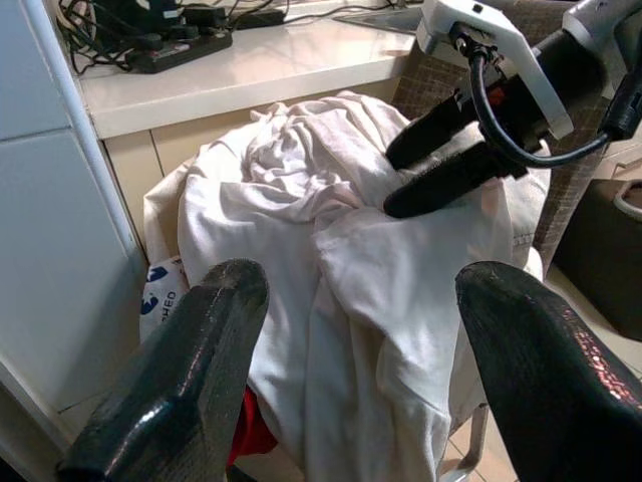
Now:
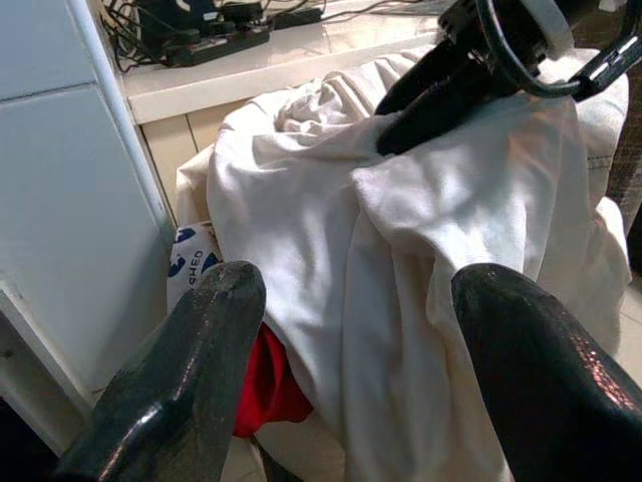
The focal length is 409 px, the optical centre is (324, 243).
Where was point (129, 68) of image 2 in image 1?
[85, 69]
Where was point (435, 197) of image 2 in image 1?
[389, 283]
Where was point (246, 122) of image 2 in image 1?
[215, 166]
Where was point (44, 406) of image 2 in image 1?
[7, 430]
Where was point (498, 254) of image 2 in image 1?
[436, 329]
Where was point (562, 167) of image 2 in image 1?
[492, 249]
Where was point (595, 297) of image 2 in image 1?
hidden
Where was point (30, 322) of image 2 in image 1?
out of view
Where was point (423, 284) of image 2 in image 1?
[375, 351]
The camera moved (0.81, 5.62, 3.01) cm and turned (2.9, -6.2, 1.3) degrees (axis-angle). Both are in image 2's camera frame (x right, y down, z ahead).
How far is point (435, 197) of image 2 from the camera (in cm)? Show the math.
In image 1: (389, 283)
Lens distortion: small
Without the rotation = (389, 283) rotated by (-2.9, 6.2, -1.3) degrees = (437, 303)
Shift in y = 303 - 197 = 106 px
Pixels from centre = 303 - 243 = 60 px
Depth = (focal length * move down - pixels from centre * move ahead) / shift = (409 * 5.62 - 60 * 3.01) / 106 = (2298.58 - 180.6) / 106 = 2117.98 / 106 = 20.0 cm
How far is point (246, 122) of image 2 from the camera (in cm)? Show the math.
In image 1: (215, 166)
Lens distortion: small
Without the rotation = (215, 166) rotated by (-2.9, 6.2, -1.3) degrees = (260, 191)
Shift in y = 191 - 122 = 69 px
Pixels from centre = 191 - 243 = -52 px
Depth = (focal length * move down - pixels from centre * move ahead) / shift = (409 * 5.62 - (-52) * 3.01) / 69 = (2298.58 - (-156.52)) / 69 = 2455.1 / 69 = 35.6 cm
